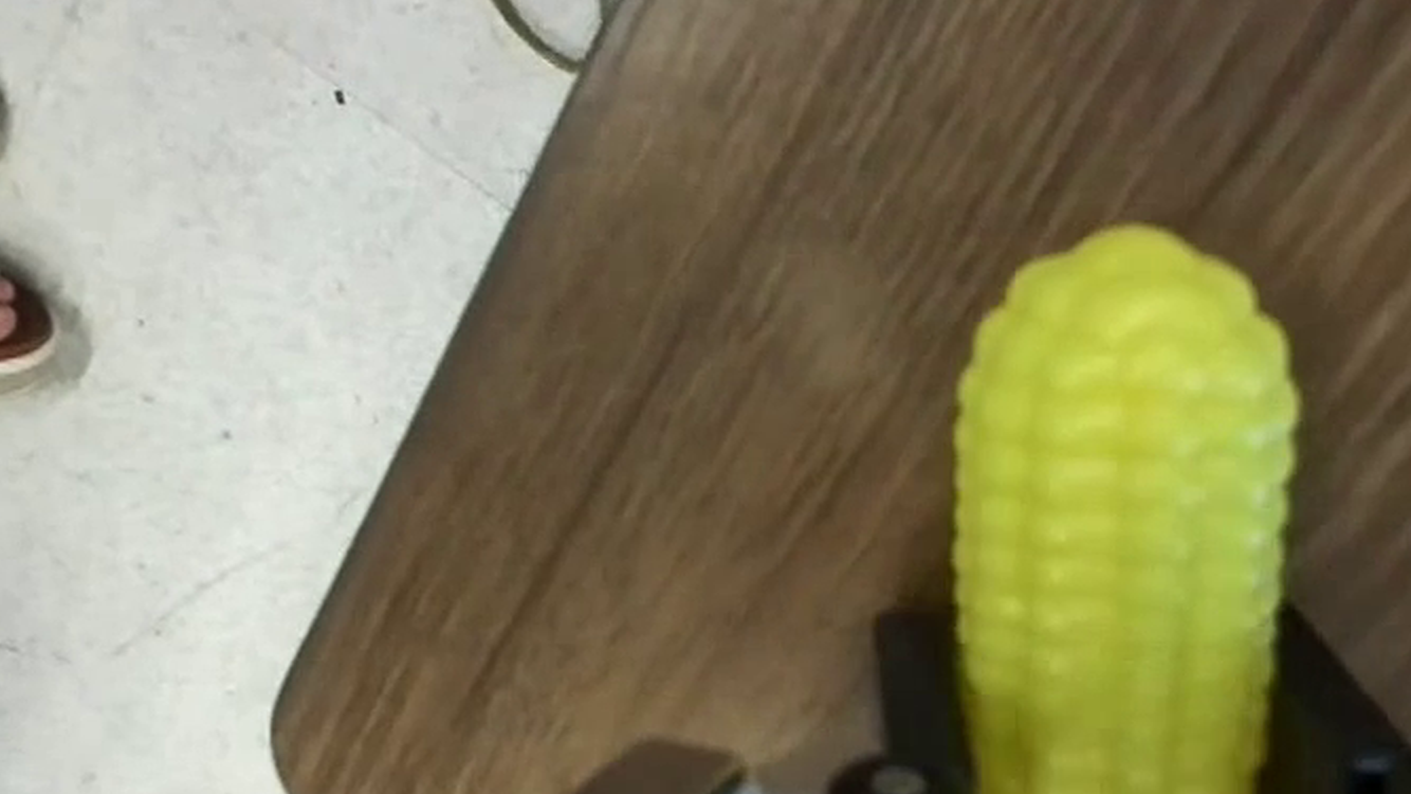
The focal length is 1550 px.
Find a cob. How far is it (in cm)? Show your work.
Pixel: (1122, 502)
Edges: (955, 622), (1275, 649)
Span in pixels = sqrt((1275 - 955)^2 + (649 - 622)^2) = 321 px
Real span: about 3.2 cm
Depth = focal length * real span / span in pixels = 1550 * 3.2 / 321 = 15.5 cm
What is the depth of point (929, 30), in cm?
16.1
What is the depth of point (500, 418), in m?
0.183
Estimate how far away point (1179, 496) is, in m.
0.147
